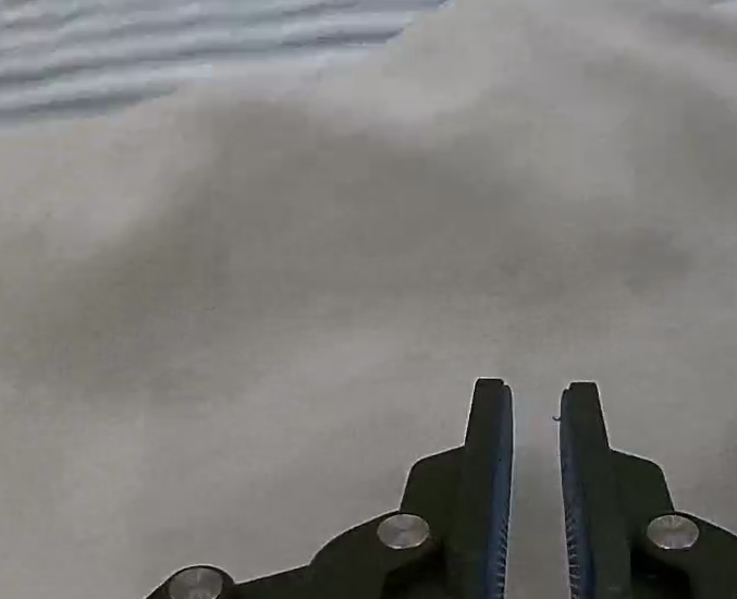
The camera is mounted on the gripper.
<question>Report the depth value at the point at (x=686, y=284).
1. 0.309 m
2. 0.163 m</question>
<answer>2. 0.163 m</answer>
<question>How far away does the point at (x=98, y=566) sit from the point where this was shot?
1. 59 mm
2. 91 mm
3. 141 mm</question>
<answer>3. 141 mm</answer>
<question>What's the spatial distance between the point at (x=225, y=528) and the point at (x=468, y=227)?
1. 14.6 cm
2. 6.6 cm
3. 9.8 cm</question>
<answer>3. 9.8 cm</answer>
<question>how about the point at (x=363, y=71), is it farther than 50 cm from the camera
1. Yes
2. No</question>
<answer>2. No</answer>
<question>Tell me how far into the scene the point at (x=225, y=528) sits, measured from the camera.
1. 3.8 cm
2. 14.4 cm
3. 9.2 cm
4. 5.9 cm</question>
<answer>2. 14.4 cm</answer>
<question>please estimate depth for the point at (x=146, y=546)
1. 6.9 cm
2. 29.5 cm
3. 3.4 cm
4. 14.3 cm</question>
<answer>4. 14.3 cm</answer>
